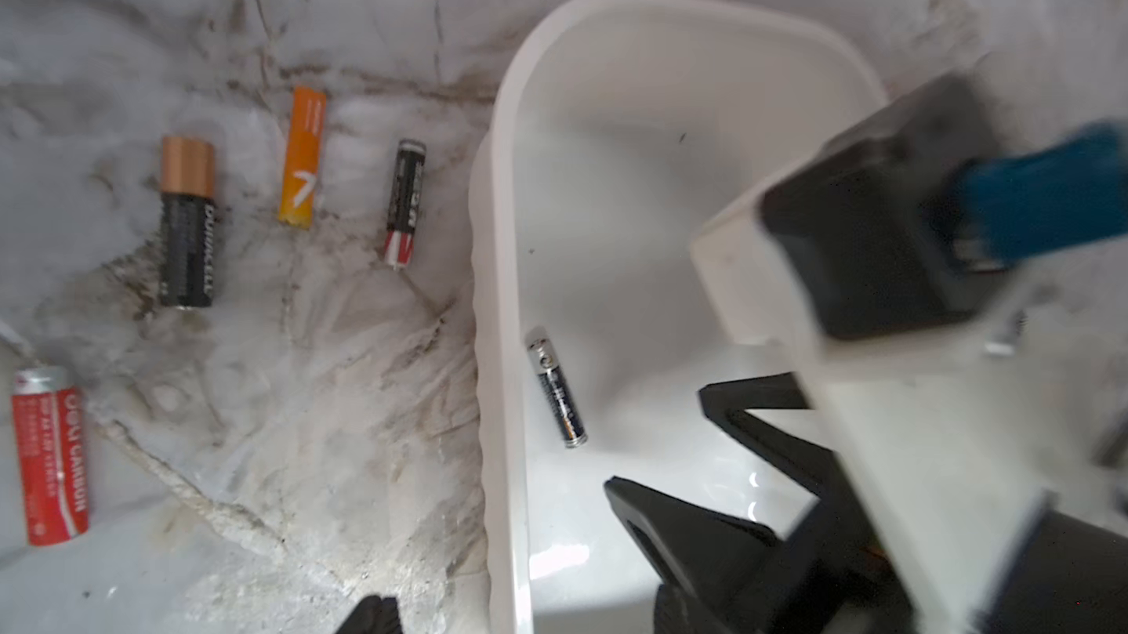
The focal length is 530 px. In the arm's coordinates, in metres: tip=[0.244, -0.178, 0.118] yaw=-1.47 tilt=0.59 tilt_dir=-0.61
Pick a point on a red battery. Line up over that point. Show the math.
Red battery: at (45, 397)
Going straight down, the gripper lands at: (413, 458)
Gap right in the image ≈ -0.102 m
Gap up in the image ≈ 0.028 m
Image right, in the arm's axes = (cos(yaw), sin(yaw)) = (cos(-1.47), sin(-1.47)) = (0.101, -0.995)
Image up, in the arm's axes = (-sin(yaw), cos(yaw)) = (0.995, 0.101)
Move = gap right × image right + gap up × image up = -0.102 × (0.101, -0.995) + 0.028 × (0.995, 0.101) = (0.018, 0.104) m
New position = tip + move = (0.244, -0.178) + (0.018, 0.104) = (0.262, -0.074) m
Length of the move = √(0.018² + 0.104²) = 0.106 m
Lined up before the move (within 0.02 m)? 0.106 ≥ 0.02, so no
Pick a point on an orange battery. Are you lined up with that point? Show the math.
Orange battery: at (306, 120)
Going straight down, the gripper lands at: (413, 458)
Gap right in the image ≈ -0.034 m
Gap up in the image ≈ 0.107 m
Image right, in the arm's axes = (cos(yaw), sin(yaw)) = (cos(-1.47), sin(-1.47)) = (0.101, -0.995)
Image up, in the arm's axes = (-sin(yaw), cos(yaw)) = (0.995, 0.101)
Move = gap right × image right + gap up × image up = -0.034 × (0.101, -0.995) + 0.107 × (0.995, 0.101) = (0.103, 0.045) m
New position = tip + move = (0.244, -0.178) + (0.103, 0.045) = (0.347, -0.133) m
Length of the move = √(0.103² + 0.045²) = 0.112 m
Lined up (within 0.02 m)? 0.112 ≥ 0.02, so no
